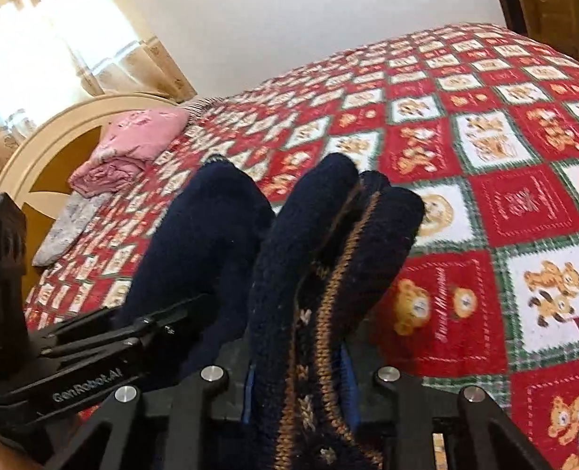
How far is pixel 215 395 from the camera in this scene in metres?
0.069

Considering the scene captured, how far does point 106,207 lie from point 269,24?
1.664 meters

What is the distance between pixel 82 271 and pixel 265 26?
1.957 m

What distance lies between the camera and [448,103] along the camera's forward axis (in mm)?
364

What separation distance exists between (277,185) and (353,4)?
1.935 metres

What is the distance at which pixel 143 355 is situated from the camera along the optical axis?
0.343 ft

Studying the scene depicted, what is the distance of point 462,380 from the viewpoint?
132mm

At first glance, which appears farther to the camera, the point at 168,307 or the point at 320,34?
the point at 320,34

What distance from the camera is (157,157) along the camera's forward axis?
1.096 meters

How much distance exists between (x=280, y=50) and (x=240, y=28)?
0.354 m

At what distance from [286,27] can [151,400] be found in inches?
87.59

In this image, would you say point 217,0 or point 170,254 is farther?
point 217,0

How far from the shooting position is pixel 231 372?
80mm

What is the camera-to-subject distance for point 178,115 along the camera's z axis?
136.7 cm

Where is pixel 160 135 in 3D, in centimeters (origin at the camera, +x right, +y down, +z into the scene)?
(-59.4, -45.9, 118.1)

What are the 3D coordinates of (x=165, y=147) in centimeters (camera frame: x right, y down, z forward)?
(-54.7, -39.0, 115.9)

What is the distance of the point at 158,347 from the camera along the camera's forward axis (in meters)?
0.117

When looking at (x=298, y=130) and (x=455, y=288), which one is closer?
(x=455, y=288)

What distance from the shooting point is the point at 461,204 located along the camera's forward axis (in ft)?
0.748

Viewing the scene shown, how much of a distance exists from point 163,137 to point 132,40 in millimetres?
1038

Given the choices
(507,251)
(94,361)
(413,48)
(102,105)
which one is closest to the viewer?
(94,361)

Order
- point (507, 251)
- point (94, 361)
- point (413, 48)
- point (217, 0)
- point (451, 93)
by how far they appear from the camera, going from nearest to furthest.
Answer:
point (94, 361) < point (507, 251) < point (451, 93) < point (413, 48) < point (217, 0)

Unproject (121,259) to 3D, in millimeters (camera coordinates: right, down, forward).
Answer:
(-339, 46, 511)
